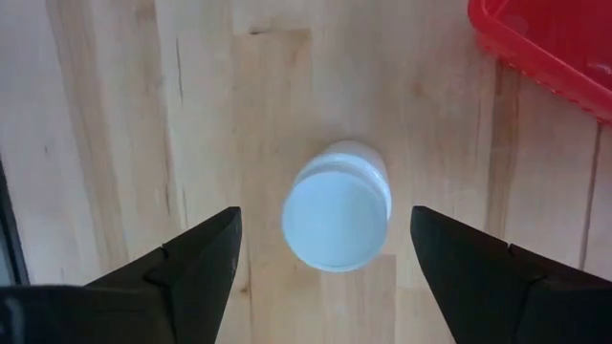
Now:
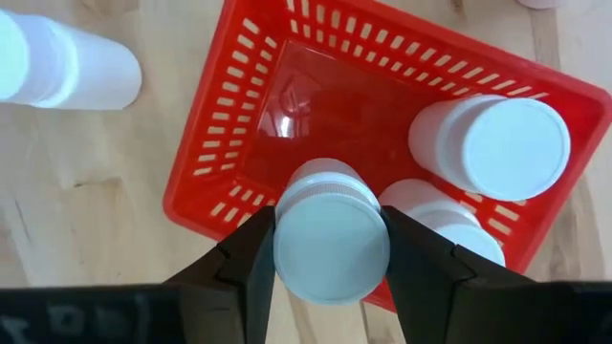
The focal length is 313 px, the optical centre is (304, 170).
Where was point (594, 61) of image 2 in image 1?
out of view
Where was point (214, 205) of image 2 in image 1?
moved
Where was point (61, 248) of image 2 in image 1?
[214, 109]
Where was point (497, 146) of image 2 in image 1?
out of view
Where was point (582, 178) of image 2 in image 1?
out of view
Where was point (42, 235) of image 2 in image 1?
[196, 89]
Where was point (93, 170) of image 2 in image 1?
[277, 15]
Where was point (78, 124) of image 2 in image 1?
out of view
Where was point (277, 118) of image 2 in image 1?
out of view
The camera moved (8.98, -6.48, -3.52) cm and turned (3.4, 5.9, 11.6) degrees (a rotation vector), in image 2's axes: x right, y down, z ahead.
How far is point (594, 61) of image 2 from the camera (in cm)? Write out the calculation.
Same point in image 1: out of view, so can't triangulate
Depth by eye ~ 16.4 cm
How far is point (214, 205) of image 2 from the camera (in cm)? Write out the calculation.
Same point in image 1: it moved, so can't triangulate
Depth by eye ~ 15.2 cm
